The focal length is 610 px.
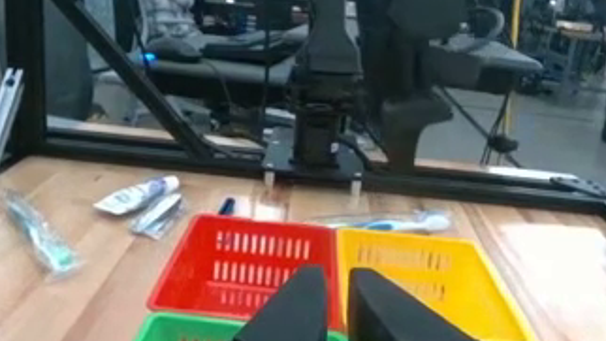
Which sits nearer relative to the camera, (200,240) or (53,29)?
(200,240)

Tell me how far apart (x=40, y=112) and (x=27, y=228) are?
25.5 centimetres

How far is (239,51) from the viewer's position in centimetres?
125.2

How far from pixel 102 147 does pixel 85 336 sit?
39.9cm

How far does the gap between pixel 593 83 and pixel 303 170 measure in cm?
480.7

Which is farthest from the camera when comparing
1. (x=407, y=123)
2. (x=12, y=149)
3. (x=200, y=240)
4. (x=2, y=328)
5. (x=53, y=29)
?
(x=53, y=29)

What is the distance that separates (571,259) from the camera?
24.68 inches

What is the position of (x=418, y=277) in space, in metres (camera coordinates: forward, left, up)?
(0.493, -0.093, -0.087)

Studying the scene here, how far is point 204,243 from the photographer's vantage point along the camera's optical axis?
47.7cm

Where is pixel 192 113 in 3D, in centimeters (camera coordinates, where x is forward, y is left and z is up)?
(110.7, 19.9, 10.1)

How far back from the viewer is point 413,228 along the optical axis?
658mm

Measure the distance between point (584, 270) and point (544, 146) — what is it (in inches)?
170.88

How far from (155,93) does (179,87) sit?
42.0cm

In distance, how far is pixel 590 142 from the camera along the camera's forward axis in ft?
16.144

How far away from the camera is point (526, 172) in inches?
34.37

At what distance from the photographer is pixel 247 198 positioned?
697 millimetres

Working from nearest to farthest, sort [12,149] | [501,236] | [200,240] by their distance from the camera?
[200,240] < [501,236] < [12,149]

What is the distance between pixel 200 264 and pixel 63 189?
0.885 ft

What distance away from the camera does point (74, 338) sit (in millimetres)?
410

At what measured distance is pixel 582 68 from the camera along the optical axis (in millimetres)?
4892

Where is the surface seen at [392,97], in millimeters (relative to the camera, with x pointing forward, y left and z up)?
(551, -79, 65)

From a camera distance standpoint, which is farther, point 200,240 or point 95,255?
point 95,255

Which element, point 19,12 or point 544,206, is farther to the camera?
point 544,206
